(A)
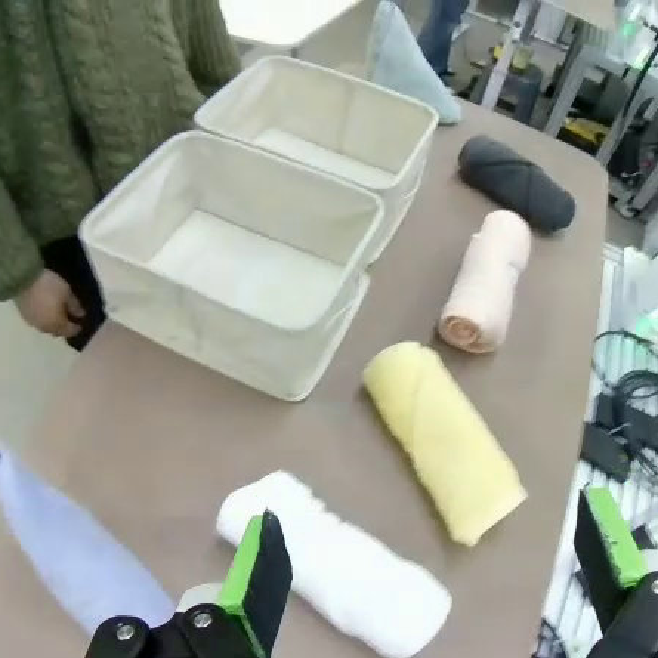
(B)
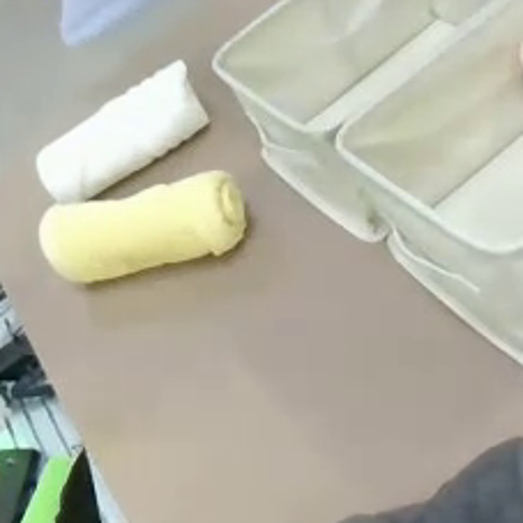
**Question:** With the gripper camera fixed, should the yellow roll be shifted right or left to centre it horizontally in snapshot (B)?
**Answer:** Right

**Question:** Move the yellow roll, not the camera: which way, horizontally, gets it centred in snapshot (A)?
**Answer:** Left

